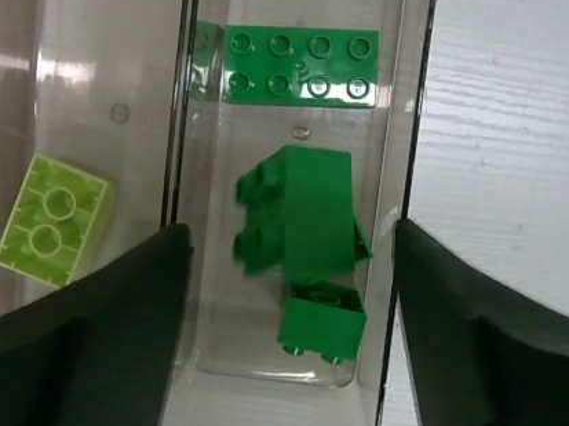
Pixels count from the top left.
Would pulling the small green brick seen at (x=324, y=324) toward the yellow-green brick seen at (x=53, y=218) mean dragging it to the left in the image?
yes

Taking the top-left corner as the origin, which would have the minimum y pixel coordinate, the yellow-green brick seen at (x=53, y=218) or the small green brick seen at (x=324, y=324)?
the yellow-green brick

In the camera's image, would moving the small green brick seen at (x=324, y=324) straight to the left head it toward the yellow-green brick seen at (x=53, y=218)?
yes

In pixel coordinates with the origin at the top-left and y increasing downward, which has the larger y value: the small green brick seen at (x=324, y=324) or the yellow-green brick seen at (x=53, y=218)?
the small green brick

